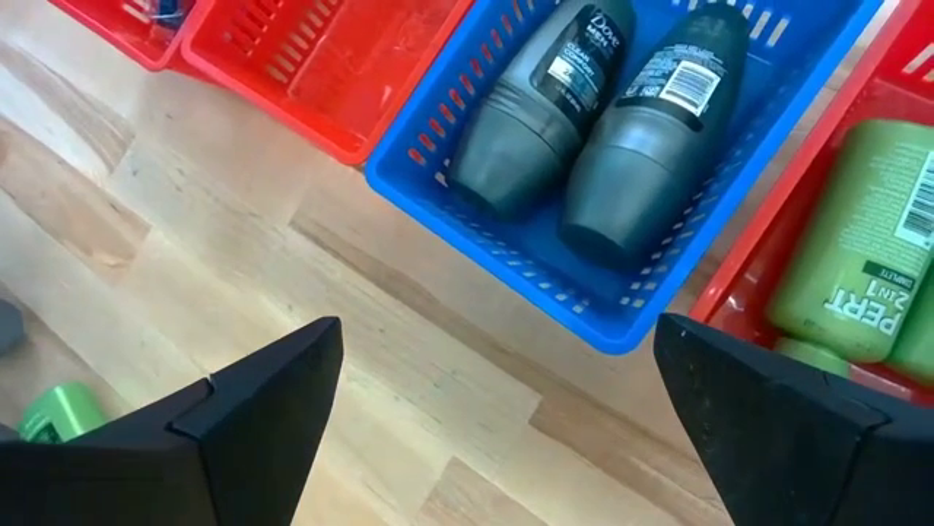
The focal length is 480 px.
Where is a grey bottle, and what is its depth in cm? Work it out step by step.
Location: (644, 165)
Edges: (614, 102), (712, 167)
Apparent size = √((712 − 614)² + (167 − 102)²) = 118 px
Physical size ≈ 4.2 cm
Depth = focal length × physical size / apparent size = 480 × 4.2 / 118 = 17.1 cm
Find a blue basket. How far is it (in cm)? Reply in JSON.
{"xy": [819, 24], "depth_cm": 16.8}
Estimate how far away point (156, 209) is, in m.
0.274
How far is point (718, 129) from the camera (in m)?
0.171
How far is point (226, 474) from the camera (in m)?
0.063
